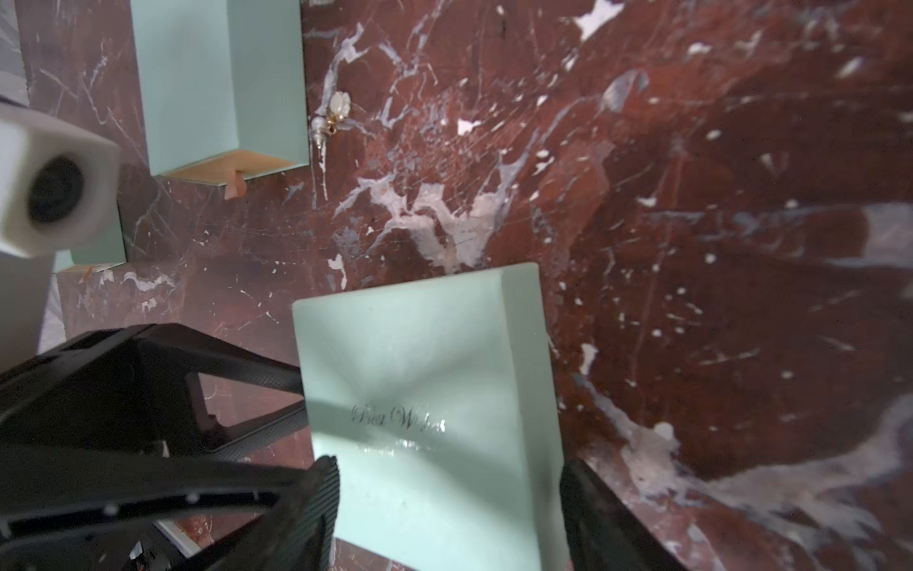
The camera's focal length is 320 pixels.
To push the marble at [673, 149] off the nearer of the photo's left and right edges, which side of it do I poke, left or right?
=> left
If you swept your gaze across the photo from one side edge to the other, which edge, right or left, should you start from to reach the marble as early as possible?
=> right
